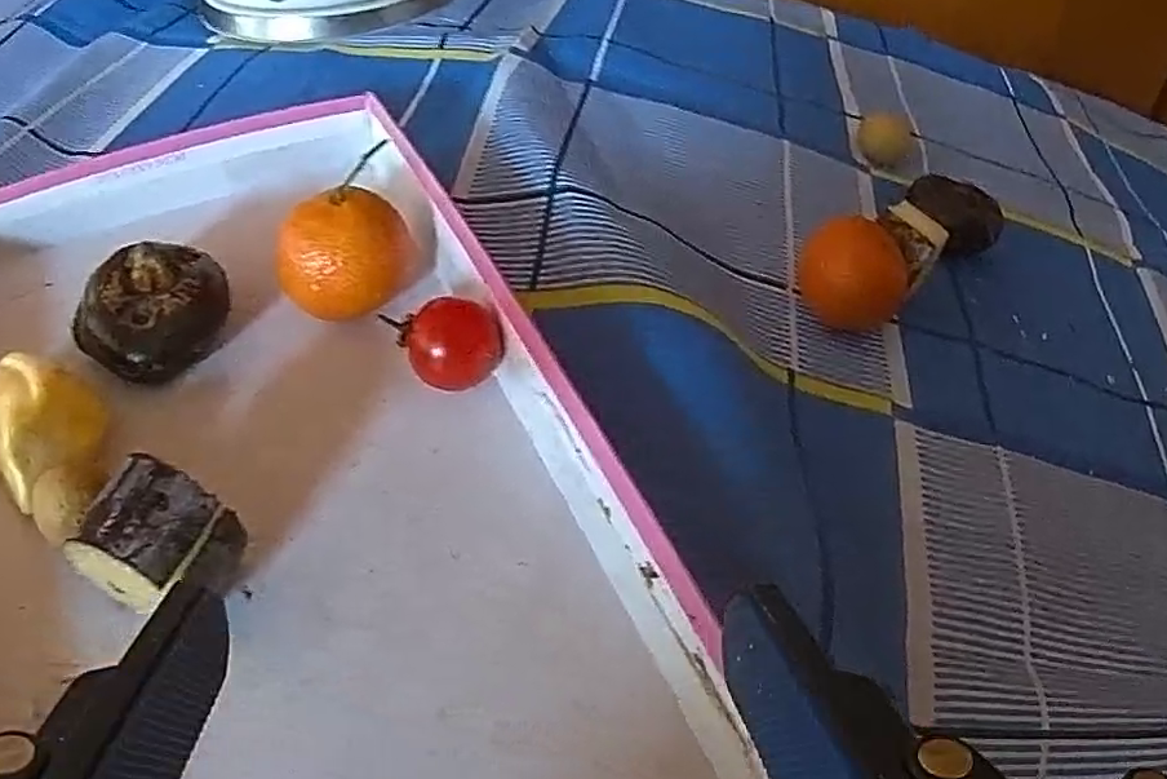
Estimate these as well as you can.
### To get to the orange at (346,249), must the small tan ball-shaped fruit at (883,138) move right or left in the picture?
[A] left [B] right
[A]

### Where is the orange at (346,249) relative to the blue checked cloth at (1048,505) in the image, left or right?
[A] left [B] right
[A]

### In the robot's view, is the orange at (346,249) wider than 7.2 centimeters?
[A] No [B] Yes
[A]

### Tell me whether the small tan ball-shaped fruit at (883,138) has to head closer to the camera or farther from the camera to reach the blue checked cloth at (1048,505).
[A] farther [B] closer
[B]

